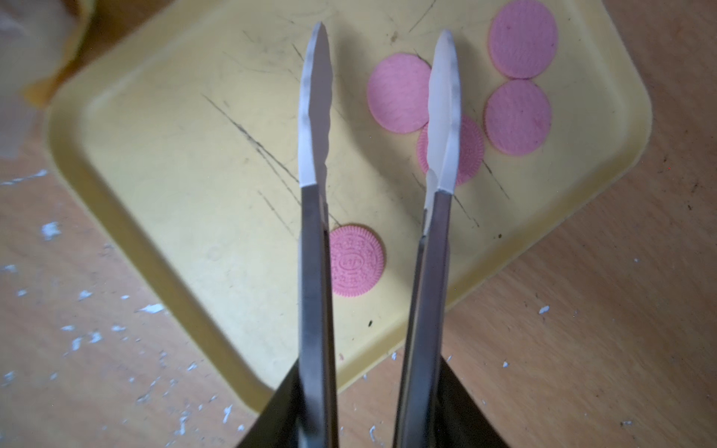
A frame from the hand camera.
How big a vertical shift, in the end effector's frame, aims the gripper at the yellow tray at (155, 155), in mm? 55 mm up
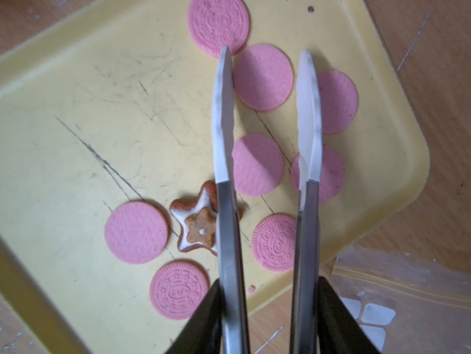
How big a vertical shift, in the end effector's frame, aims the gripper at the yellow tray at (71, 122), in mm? 57 mm up
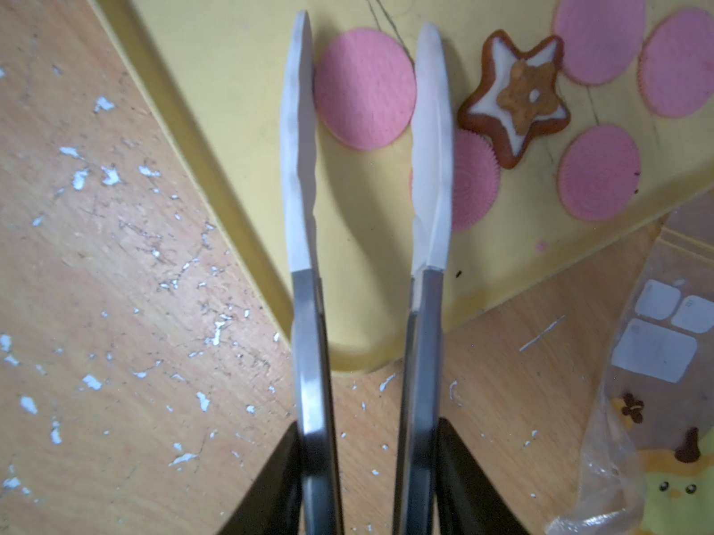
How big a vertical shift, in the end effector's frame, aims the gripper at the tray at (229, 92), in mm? 92 mm up
